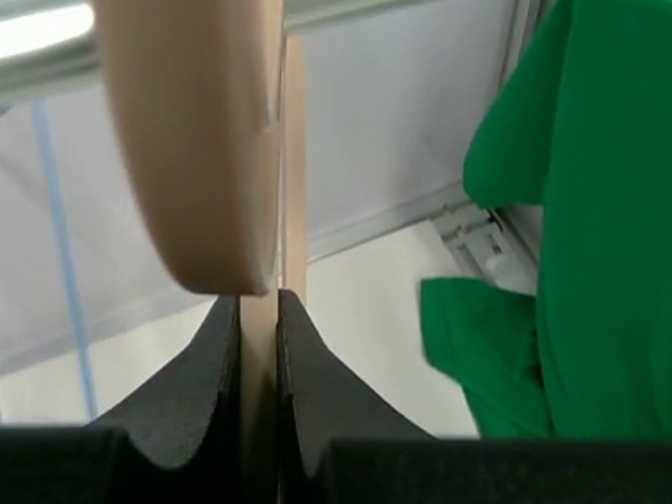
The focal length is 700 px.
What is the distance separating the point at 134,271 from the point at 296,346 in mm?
565

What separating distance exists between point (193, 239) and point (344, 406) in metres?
0.029

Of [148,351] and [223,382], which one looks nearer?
[223,382]

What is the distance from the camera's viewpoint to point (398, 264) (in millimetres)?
704

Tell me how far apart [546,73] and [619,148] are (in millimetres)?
77

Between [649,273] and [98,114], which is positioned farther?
[98,114]

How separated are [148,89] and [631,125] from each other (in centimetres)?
36.8

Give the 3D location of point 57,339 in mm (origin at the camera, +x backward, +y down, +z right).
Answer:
(-673, 87, -276)

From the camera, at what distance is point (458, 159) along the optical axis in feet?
2.389

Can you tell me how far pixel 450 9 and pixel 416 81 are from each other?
0.071 m

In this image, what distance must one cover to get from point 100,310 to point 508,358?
385mm

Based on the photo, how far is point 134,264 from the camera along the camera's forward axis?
63.7 centimetres

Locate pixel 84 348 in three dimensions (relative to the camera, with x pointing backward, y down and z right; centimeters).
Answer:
(-66.4, 9.4, -24.5)

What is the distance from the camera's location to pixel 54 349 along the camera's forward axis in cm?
67.0

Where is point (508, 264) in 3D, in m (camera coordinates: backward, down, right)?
(-0.691, 0.011, 0.165)

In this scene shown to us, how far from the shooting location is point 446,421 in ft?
2.042

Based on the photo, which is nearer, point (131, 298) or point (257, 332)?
point (257, 332)

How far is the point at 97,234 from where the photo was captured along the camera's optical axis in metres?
0.582

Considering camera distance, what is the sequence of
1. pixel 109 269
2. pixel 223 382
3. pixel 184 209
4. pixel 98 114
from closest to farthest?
pixel 184 209, pixel 223 382, pixel 98 114, pixel 109 269

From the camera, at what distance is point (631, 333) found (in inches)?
19.32

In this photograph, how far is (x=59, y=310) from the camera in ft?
2.114

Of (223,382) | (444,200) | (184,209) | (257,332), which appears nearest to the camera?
(184,209)

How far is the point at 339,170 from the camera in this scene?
25.87 inches
